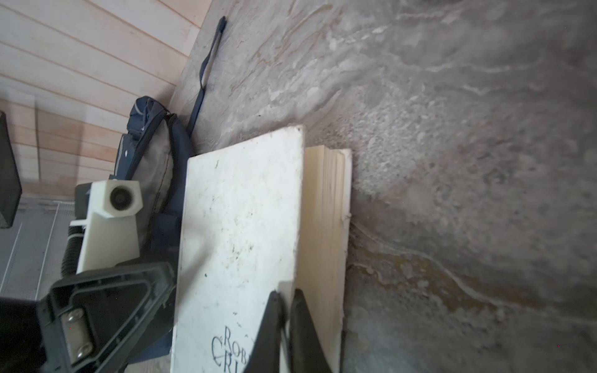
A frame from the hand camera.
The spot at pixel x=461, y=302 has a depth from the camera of 7.6 centimetres.
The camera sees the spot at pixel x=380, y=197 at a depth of 10.3 centimetres.
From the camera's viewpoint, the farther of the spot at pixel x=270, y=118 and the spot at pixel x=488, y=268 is the spot at pixel x=270, y=118.
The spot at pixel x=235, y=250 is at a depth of 12.7 centimetres.
